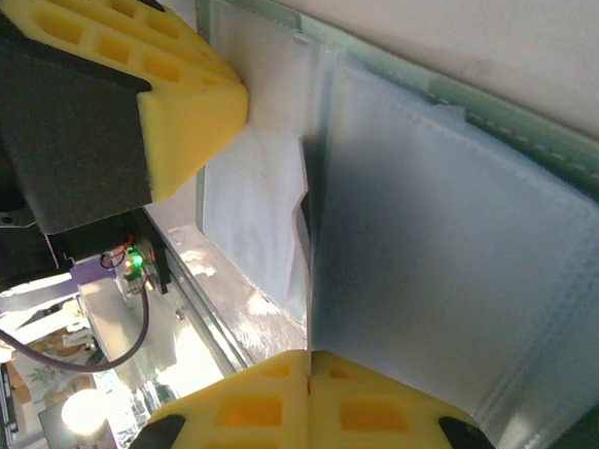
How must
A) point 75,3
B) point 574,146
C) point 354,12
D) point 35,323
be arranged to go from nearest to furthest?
point 574,146 → point 354,12 → point 75,3 → point 35,323

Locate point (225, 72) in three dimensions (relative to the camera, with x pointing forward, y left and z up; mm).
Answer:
(124, 23, 47)

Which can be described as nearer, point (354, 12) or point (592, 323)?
point (592, 323)

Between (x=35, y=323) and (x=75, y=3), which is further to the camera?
(x=35, y=323)

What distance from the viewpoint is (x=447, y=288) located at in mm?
86

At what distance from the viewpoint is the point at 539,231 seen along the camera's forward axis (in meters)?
0.066

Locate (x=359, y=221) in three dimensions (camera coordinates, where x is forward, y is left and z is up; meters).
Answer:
(0.102, -0.015, 0.001)

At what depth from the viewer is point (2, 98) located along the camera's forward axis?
0.088 meters

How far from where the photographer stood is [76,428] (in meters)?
1.160

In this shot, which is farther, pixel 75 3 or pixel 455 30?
pixel 75 3

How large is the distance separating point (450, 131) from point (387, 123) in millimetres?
16

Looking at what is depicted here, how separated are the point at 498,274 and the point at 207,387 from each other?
2.26 inches

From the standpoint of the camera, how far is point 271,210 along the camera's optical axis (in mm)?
142

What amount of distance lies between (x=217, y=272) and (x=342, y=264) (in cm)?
13.4

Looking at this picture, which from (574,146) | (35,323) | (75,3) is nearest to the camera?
(574,146)

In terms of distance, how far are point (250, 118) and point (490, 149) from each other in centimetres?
8.7

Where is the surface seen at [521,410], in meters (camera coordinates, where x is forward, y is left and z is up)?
(0.081, -0.045, -0.038)

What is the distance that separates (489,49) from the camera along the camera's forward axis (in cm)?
6.4

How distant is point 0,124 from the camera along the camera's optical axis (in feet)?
0.302

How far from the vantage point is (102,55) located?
0.102 metres

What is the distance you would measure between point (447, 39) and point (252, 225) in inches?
4.13

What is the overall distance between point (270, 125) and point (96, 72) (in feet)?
0.169

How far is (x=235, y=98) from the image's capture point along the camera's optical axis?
4.75 inches
